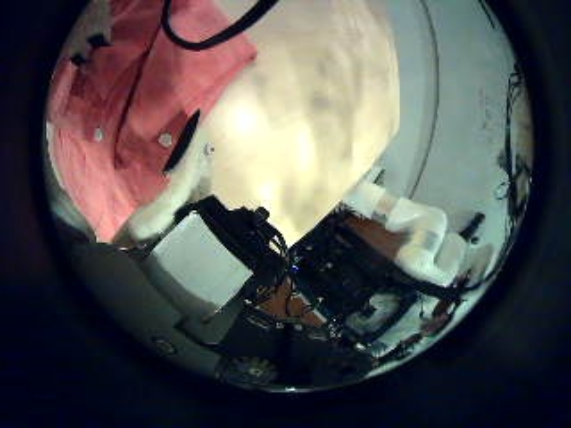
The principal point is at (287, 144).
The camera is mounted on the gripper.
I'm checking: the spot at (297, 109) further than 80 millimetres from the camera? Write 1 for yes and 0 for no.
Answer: 1
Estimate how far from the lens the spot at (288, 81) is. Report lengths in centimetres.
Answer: 15.5
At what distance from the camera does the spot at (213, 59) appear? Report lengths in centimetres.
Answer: 10.2
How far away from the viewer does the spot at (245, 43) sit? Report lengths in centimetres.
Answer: 11.3
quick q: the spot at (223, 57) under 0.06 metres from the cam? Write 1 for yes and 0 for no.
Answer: 0
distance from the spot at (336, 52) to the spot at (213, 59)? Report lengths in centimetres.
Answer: 18.3
